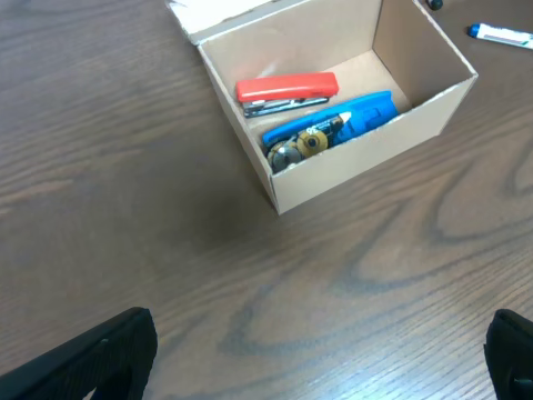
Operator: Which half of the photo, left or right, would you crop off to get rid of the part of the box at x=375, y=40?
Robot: Right
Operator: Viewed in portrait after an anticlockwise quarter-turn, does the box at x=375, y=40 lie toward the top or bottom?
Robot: Top
